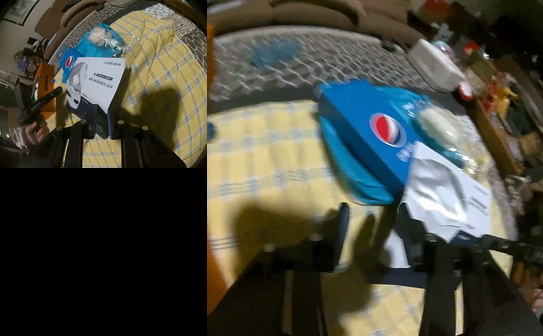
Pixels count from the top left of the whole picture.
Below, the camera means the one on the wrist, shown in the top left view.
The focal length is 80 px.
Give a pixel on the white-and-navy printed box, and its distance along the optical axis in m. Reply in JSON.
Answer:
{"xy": [98, 80], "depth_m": 0.135}

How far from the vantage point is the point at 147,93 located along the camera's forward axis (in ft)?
0.406

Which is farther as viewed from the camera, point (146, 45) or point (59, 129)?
point (146, 45)

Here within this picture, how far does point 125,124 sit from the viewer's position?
71mm

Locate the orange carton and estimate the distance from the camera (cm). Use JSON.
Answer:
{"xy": [45, 85], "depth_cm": 32.0}

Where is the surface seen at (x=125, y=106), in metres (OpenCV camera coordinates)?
(0.041, 0.041, 0.142)

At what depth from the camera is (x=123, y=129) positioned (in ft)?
0.213

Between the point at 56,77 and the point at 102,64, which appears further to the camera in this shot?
the point at 56,77

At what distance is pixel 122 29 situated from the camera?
19.5 centimetres

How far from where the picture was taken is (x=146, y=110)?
118mm

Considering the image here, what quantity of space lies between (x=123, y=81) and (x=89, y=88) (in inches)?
2.55

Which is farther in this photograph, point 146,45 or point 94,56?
point 94,56

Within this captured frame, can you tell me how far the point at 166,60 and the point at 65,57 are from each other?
30.9 centimetres

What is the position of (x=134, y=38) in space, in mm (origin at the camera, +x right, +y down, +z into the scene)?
(78, -115, 166)

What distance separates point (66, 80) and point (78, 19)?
0.898 metres

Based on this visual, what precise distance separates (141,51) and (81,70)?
133mm

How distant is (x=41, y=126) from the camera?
6.17 inches

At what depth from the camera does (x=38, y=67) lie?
108.9cm

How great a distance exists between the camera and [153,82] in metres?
0.122
